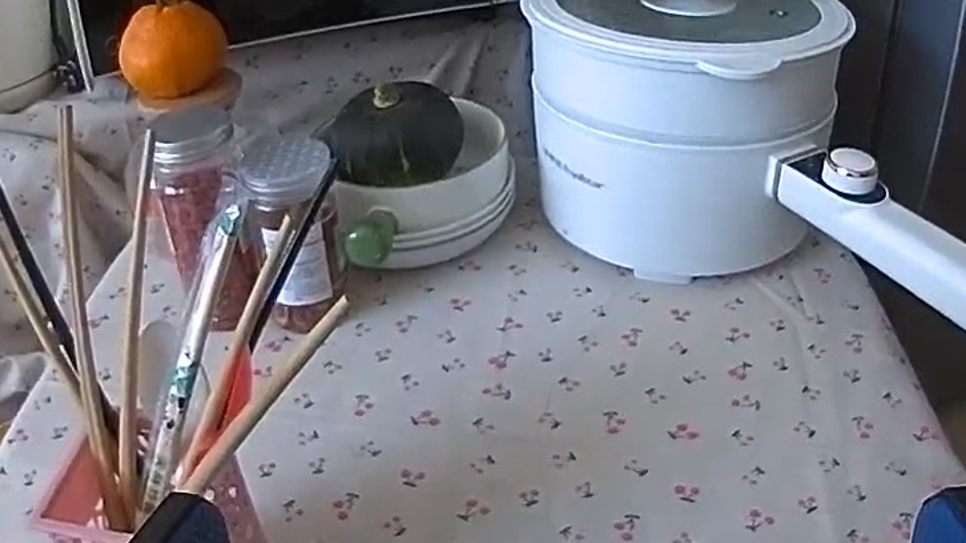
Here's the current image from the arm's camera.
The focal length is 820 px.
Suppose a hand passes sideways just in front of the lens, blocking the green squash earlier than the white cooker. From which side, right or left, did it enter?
left
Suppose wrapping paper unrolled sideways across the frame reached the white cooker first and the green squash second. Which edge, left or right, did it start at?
right
